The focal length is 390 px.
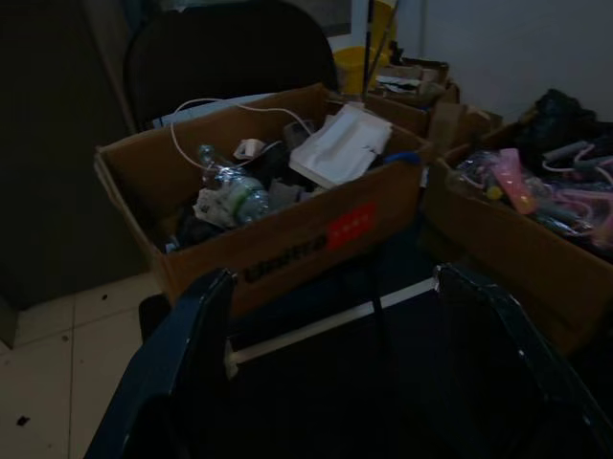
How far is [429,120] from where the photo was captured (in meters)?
1.340

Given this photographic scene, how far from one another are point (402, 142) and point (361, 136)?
72 mm

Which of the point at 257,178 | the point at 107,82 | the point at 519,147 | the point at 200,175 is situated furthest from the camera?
the point at 519,147

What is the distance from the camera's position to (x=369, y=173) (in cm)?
57.4

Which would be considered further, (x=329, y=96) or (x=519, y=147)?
(x=519, y=147)

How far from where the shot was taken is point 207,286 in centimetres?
9.3

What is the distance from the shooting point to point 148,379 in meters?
0.066

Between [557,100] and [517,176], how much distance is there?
0.336 meters

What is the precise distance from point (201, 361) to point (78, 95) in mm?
1003

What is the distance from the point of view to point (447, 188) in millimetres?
960

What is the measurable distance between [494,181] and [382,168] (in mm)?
430

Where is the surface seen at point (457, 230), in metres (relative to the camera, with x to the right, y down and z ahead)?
(0.381, 0.006, 1.017)

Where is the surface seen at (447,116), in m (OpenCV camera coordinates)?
(0.446, -0.367, 1.273)

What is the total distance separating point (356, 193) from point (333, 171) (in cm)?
5.8

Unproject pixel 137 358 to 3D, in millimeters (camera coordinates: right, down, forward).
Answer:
(-32, 24, 72)

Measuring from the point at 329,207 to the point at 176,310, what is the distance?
1.605ft

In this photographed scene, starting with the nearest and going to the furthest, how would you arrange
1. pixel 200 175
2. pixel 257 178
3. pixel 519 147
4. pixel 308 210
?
pixel 308 210 < pixel 257 178 < pixel 200 175 < pixel 519 147

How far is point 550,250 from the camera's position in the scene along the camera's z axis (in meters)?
0.833

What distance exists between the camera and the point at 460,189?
0.933m

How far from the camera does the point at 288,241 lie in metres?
0.561

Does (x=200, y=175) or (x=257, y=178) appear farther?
(x=200, y=175)

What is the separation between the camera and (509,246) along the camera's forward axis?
908 millimetres

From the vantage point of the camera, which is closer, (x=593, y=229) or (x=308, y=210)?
(x=308, y=210)
